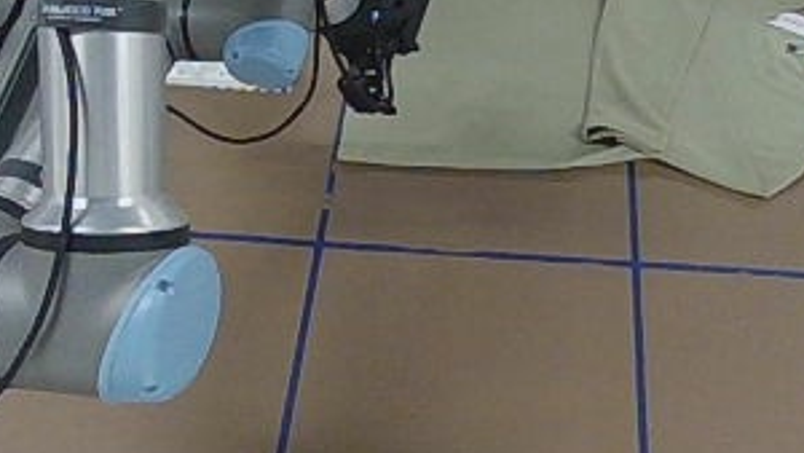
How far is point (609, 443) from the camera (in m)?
1.094
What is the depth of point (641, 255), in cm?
124.6
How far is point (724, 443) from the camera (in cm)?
109.6
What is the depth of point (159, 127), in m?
0.699
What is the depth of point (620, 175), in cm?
131.6
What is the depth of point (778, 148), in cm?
133.6
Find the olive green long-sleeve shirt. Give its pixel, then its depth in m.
(700, 52), 1.453 m
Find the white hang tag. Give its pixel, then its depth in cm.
(789, 20), 148.8 cm
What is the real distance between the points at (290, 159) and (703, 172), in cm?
55.3
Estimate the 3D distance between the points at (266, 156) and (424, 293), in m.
0.312
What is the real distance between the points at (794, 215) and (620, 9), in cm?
43.0
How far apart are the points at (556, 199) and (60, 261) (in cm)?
75.1
